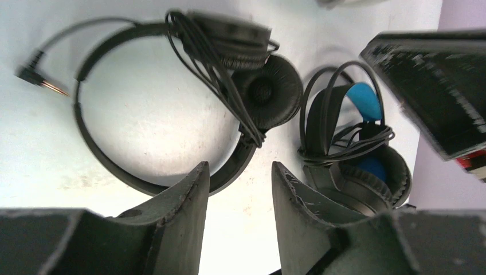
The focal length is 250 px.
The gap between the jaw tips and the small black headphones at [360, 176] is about eight inches.
